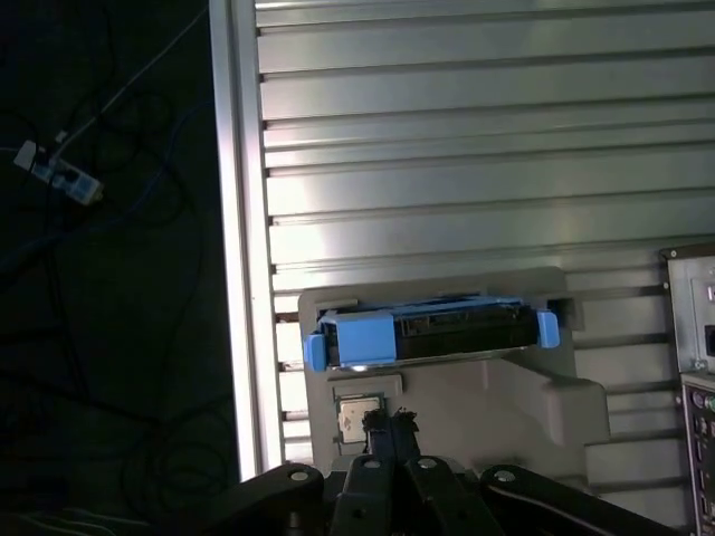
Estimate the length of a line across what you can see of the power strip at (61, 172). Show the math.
Physical size ≈ 7.2 cm
Edges: (52, 187), (67, 163)
Size in pixels = √((67 - 52)² + (187 - 163)²) = 28 px
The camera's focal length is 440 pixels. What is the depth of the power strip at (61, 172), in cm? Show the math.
Depth = focal length · physical size / size in pixels = 440 · 7.2 / 28 = 113.1 cm
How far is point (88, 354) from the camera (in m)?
1.141
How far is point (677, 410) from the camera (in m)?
0.359
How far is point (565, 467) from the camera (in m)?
0.352
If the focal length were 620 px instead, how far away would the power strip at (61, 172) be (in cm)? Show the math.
Depth = focal length · physical size / size in pixels = 620 · 7.2 / 28 = 159.4 cm
